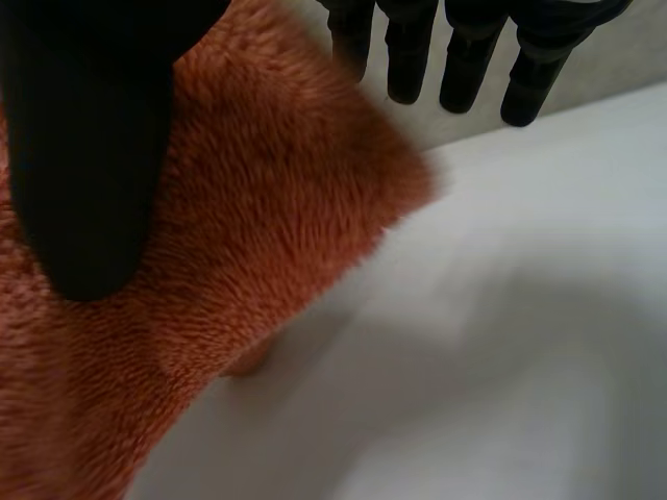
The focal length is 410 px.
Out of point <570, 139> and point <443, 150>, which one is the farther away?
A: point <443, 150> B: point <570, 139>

A

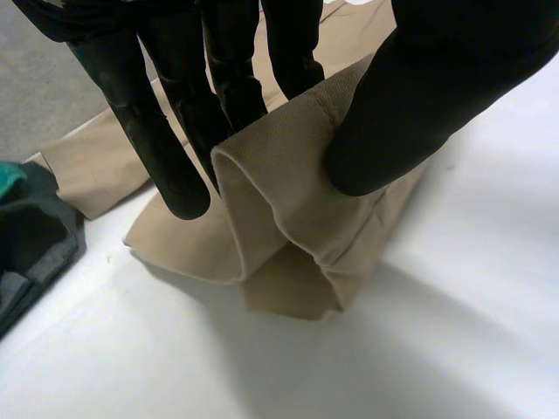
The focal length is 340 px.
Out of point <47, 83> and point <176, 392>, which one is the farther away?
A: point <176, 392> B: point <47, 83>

B

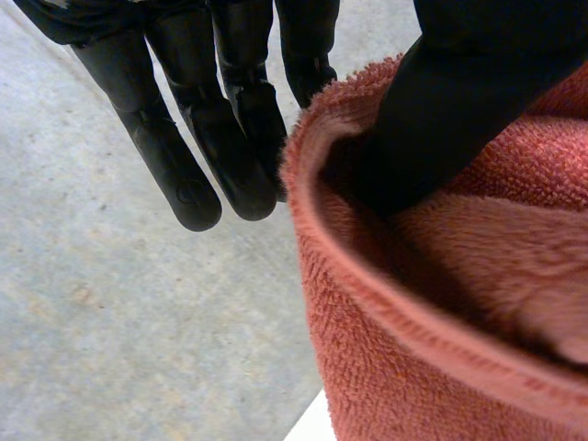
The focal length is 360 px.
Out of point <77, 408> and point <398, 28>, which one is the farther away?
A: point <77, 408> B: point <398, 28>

B

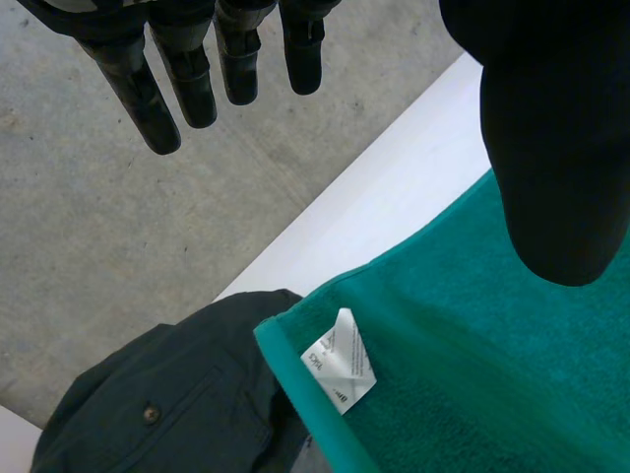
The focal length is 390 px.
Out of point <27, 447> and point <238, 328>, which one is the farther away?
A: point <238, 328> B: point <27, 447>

B

